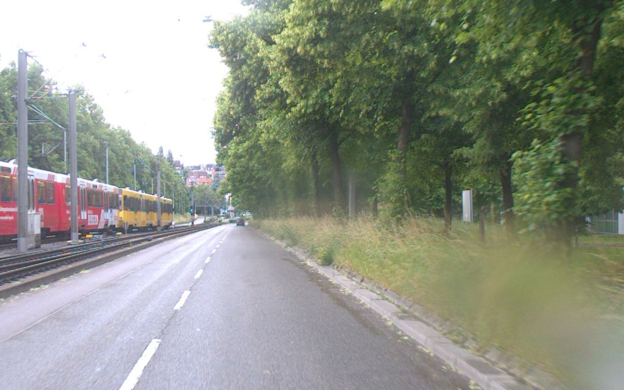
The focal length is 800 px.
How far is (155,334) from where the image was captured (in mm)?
9755

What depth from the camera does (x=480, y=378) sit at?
7346 mm

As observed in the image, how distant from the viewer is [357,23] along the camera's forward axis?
17942 millimetres

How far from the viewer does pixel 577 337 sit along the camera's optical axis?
252 inches

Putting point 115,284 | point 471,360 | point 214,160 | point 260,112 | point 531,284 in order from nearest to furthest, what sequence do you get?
point 471,360 → point 531,284 → point 115,284 → point 260,112 → point 214,160

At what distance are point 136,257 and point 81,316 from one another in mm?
15126

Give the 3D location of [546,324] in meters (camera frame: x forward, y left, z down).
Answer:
(7.47, -2.14, 1.14)

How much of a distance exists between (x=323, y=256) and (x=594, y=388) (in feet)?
55.5

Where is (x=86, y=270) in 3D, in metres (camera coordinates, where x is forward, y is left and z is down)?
(20.37, 5.86, 1.87)

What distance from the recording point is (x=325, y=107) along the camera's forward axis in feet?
85.8

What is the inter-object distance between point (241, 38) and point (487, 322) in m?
20.0

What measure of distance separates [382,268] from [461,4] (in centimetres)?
582

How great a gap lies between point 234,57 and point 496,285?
19.6 m

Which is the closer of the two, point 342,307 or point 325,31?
point 342,307

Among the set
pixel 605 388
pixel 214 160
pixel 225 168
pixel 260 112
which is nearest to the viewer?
pixel 605 388

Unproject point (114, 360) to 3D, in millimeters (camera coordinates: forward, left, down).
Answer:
(8014, 2020, 1611)

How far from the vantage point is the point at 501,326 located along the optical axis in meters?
8.29

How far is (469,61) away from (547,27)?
29.7 feet

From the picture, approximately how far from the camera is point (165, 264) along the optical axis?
890 inches

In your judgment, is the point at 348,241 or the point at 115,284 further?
the point at 348,241

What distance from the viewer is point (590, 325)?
6.73 metres

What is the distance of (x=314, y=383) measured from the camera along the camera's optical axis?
713 cm
